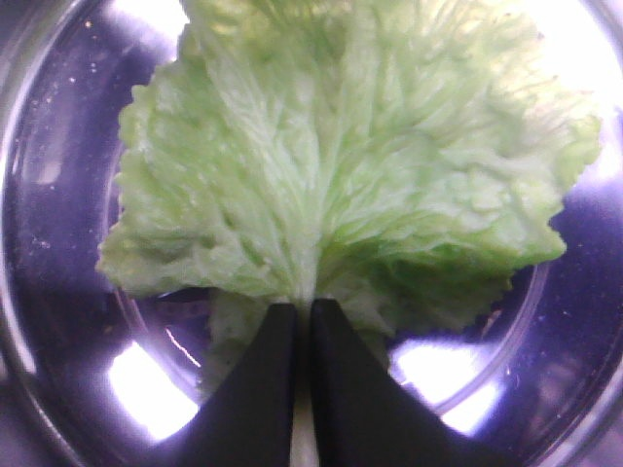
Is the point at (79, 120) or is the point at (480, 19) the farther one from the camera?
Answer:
The point at (79, 120) is deeper.
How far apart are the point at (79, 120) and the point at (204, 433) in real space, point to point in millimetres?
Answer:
roughly 104 mm
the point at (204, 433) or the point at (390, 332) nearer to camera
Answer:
The point at (204, 433) is closest.
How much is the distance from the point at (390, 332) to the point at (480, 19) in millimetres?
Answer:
Somewhere around 79 mm.
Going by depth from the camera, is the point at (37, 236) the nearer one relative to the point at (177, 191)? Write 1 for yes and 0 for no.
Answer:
0
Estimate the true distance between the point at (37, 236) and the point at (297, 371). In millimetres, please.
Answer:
That's roughly 85 mm.
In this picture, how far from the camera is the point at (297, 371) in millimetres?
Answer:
I'd say 108 mm.
